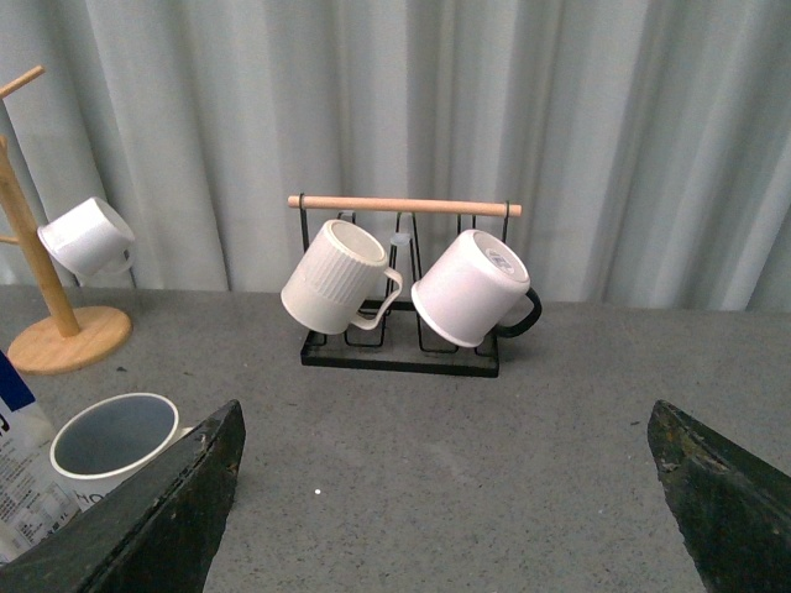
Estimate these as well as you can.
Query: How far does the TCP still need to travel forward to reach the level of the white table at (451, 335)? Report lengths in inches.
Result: I'd need a view that shows the white table, and this one doesn't.
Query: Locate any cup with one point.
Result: (113, 437)
